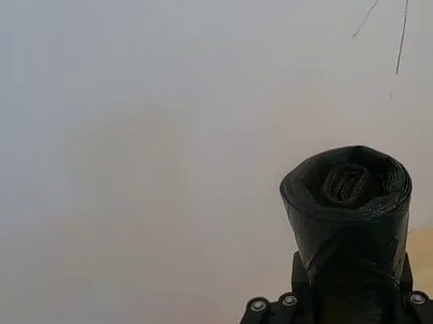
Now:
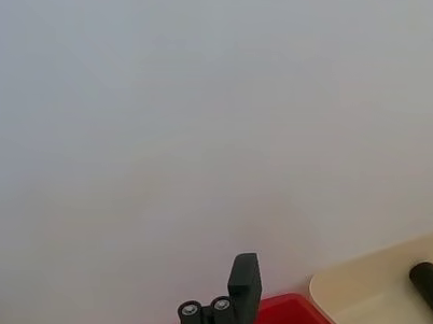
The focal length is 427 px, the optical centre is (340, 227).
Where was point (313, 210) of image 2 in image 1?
[249, 258]
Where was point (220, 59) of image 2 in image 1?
[78, 117]
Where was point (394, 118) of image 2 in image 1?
[324, 134]
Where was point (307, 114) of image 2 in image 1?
[215, 155]
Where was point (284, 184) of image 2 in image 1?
[206, 240]
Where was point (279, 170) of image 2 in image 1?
[195, 226]
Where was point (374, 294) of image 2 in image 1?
out of view
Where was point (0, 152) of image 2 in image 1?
out of view
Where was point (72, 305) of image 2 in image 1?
out of view
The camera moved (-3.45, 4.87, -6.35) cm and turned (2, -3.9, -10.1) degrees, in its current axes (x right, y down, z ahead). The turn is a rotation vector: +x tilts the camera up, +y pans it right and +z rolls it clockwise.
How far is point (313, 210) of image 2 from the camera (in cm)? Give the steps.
In image 1: (249, 258)
Lens distortion: small
With the camera's turn undone = (249, 258) rotated by (-2, 3.9, 10.1) degrees = (273, 259)
Shift in y = 259 - 210 = 49 px
Pixels from centre = 259 - 227 = 32 px
Depth = (focal length × move down - pixels from centre × move ahead) / shift = (427 × 4.87 - 32 × (-6.35)) / 49 = (2079.49 - (-203.2)) / 49 = 2282.69 / 49 = 46.6 cm
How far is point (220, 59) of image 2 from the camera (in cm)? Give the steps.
In image 1: (78, 117)
Lens distortion: small
With the camera's turn undone = (78, 117) rotated by (-2, 3.9, 10.1) degrees = (139, 97)
Shift in x = 139 - 220 = -81 px
Pixels from centre = 139 - 340 = -201 px
Depth = (focal length × move right - pixels from centre × move ahead) / shift = (427 × (-3.45) - (-201) × (-6.35)) / (-81) = (-1473.15 - 1276.35) / (-81) = -2749.5 / (-81) = 33.9 cm
